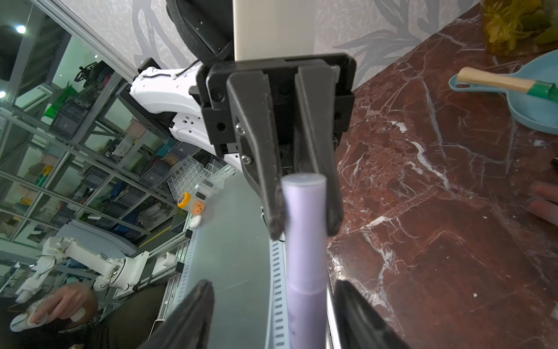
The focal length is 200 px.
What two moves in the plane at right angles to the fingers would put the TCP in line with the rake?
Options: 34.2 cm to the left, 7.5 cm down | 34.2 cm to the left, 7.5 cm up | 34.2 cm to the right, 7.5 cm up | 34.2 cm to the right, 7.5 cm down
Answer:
34.2 cm to the right, 7.5 cm up
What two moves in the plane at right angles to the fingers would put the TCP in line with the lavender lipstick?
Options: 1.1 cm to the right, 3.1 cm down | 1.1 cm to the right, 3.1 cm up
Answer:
1.1 cm to the right, 3.1 cm up
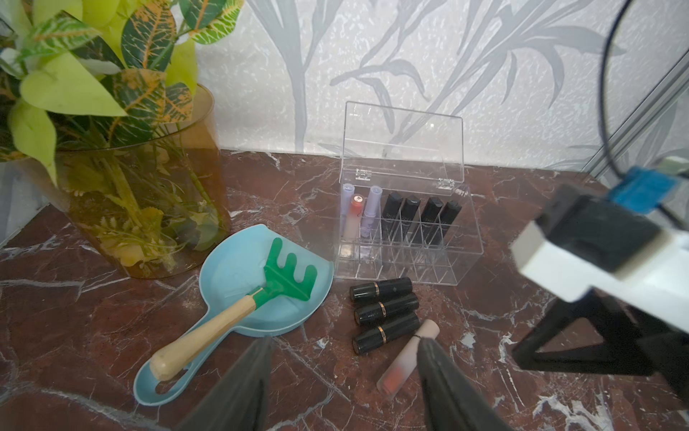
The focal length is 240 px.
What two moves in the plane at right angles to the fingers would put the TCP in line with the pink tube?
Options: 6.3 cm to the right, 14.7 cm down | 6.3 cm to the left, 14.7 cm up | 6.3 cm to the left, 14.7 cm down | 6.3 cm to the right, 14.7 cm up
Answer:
6.3 cm to the right, 14.7 cm down
